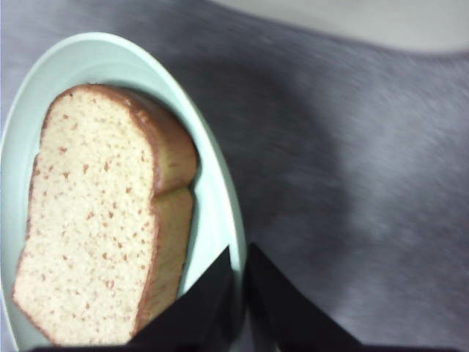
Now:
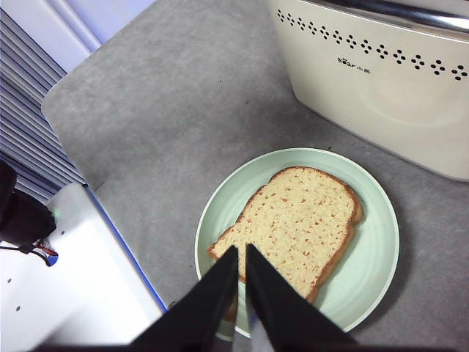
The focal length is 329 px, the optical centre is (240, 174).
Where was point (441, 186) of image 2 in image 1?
[396, 72]
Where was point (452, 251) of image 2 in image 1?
[434, 215]
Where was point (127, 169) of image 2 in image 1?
out of view
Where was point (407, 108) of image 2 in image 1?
out of view
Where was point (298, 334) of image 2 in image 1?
on the gripper
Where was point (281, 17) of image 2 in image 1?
out of view
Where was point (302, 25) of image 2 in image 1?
out of view
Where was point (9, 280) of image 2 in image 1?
out of view
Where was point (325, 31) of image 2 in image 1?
out of view
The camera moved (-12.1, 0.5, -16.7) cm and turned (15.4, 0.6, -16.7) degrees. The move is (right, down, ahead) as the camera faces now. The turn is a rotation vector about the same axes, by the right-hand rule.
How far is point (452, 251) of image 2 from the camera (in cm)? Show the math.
Match in image 1: (434, 215)
Lens distortion: small
Without the rotation = (434, 215) rotated by (-15.4, -0.6, 16.7) degrees = (413, 369)
Shift in y = 369 − 251 = 118 px
Pixels from centre = 369 − 174 = 195 px
Depth = (focal length × move down − pixels from centre × move ahead) / shift = (329 × 0.5 − 195 × (-16.7)) / 118 = (164.5 − (-3256.5)) / 118 = 3421 / 118 = 29.0 cm
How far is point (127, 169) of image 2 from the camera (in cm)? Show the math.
Match in image 1: out of view, so can't triangulate
Depth by eye ≈ 48.6 cm
